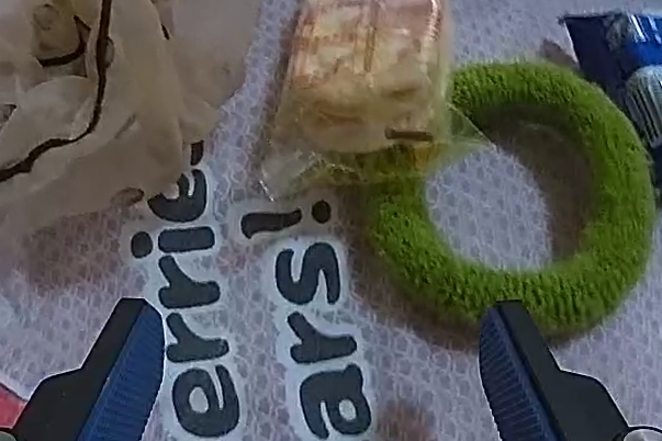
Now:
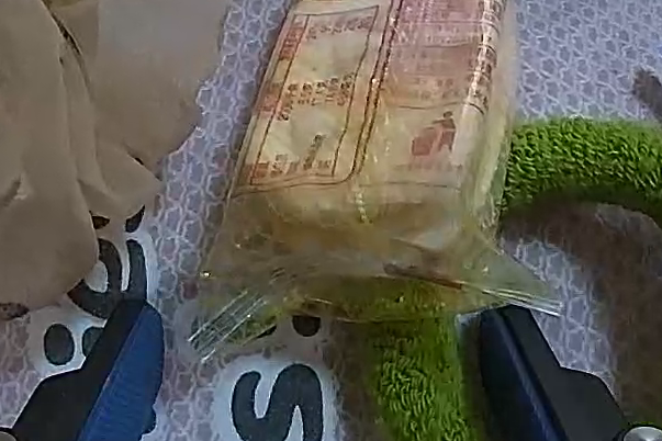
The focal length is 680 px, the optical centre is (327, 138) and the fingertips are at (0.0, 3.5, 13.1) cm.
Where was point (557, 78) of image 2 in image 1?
[483, 48]
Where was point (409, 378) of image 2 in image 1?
[399, 218]
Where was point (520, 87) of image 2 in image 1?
[458, 54]
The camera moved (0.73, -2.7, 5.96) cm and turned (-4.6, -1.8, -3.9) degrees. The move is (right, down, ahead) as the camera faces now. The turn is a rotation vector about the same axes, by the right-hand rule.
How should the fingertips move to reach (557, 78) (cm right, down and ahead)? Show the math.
In image 1: (483, 48)
Lens distortion: small
With the camera's turn undone = (483, 48) rotated by (4.6, 1.8, 3.9) degrees = (516, 3)
Shift in y = 3 - 78 = -75 px
Pixels from centre = 3 - 138 = -135 px
Depth = (focal length * move down - pixels from centre * move ahead) / shift = (680 * (-2.7) - (-135) * 5.96) / (-75) = (-1836 - (-804.6)) / (-75) = -1031.4 / (-75) = 13.8 cm
Right of the camera: about 4.9 cm
Down from the camera: about -1.3 cm
Offset = (right, down, depth) - fingertips = (4.9, -1.3, 13.8) - (0.0, 3.5, 13.1) = (4.9, -4.8, 0.7) cm
Between the fingers? no
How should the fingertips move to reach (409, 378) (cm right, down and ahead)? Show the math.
In image 1: (399, 218)
Lens distortion: small
With the camera's turn undone = (399, 218) rotated by (4.6, 1.8, 3.9) degrees = (416, 169)
Shift in y = 169 - 378 = -209 px
Pixels from centre = 169 - 138 = 31 px
Depth = (focal length * move down - pixels from centre * move ahead) / shift = (680 * (-2.7) - 31 * 5.96) / (-209) = (-1836 - 184.76) / (-209) = -2020.76 / (-209) = 9.7 cm
Right of the camera: about 1.2 cm
Down from the camera: about 3.6 cm
Offset = (right, down, depth) - fingertips = (1.2, 3.6, 9.7) - (0.0, 3.5, 13.1) = (1.2, 0.1, -3.4) cm
Between the fingers? maybe
